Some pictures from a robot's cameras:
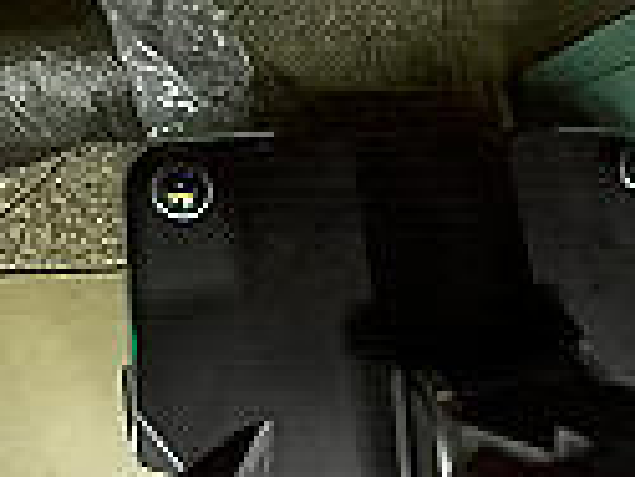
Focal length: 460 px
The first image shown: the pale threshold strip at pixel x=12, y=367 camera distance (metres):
0.640
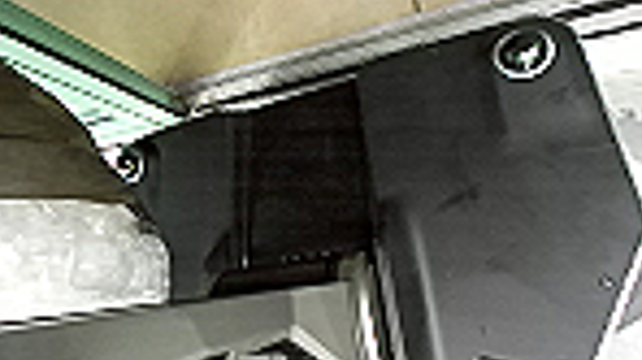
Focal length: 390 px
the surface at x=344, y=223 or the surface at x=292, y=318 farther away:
surface at x=344, y=223
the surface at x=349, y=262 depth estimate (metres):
0.369
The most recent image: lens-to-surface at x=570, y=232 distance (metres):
0.379
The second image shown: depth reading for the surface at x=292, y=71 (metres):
0.840
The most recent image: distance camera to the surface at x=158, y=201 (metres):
0.573
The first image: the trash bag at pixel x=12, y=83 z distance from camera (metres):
0.455
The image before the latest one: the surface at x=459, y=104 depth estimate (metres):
0.823
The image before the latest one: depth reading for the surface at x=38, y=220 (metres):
0.658
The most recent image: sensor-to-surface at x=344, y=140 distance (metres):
0.485
